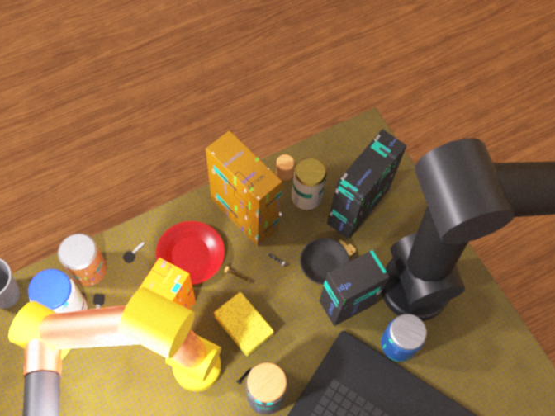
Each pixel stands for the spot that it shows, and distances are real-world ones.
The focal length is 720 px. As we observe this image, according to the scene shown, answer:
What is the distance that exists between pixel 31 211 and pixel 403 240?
1.623 m

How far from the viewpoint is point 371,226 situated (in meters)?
1.545

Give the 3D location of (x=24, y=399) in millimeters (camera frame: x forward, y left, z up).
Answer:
(1026, 359, -272)

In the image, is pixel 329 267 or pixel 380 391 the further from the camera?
pixel 329 267

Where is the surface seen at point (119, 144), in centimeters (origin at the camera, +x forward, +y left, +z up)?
(267.8, 58.5, 23.4)

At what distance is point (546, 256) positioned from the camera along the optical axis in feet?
8.374

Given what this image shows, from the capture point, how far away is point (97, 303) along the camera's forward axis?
1.450 meters

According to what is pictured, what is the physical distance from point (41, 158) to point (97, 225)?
0.352 m

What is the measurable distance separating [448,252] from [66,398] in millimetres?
765

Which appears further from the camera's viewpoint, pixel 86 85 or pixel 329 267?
pixel 86 85

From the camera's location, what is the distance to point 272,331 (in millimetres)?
1405

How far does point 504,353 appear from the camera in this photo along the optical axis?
1440 millimetres

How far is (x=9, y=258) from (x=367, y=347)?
1525 mm

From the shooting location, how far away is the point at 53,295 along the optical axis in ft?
4.292

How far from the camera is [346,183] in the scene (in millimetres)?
1361

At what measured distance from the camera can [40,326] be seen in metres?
1.065

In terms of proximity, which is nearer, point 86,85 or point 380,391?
point 380,391
